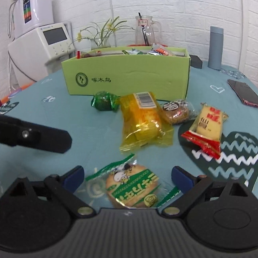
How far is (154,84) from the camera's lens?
0.268m

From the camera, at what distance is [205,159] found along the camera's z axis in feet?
0.541

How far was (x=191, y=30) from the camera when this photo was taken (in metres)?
0.547

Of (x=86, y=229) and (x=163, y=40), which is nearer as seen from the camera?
(x=86, y=229)

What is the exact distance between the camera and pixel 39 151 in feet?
0.653

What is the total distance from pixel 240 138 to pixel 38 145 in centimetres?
25.5

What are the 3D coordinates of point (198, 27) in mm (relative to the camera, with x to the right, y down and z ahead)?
(329, -485, 524)

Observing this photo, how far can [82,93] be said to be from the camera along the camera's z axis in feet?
1.102

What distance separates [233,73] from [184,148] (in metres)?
0.544

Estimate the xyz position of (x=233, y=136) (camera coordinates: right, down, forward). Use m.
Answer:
(0.163, 0.011, 0.190)

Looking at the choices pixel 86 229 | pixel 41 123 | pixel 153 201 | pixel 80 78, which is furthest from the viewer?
pixel 80 78

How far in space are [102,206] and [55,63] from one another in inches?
33.75

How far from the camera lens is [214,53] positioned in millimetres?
467

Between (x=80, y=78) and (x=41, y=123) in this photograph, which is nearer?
(x=41, y=123)

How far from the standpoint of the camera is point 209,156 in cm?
16.8

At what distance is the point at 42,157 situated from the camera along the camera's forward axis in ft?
0.618

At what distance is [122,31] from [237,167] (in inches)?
31.09

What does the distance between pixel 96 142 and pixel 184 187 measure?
14.0 cm

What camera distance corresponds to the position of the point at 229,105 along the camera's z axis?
0.860 ft

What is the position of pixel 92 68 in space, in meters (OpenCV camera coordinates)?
(-0.076, -0.127, 0.287)

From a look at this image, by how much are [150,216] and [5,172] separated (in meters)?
0.236

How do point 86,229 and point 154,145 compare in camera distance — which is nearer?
point 86,229

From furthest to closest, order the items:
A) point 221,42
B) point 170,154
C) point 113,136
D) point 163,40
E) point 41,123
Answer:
point 163,40, point 221,42, point 41,123, point 113,136, point 170,154
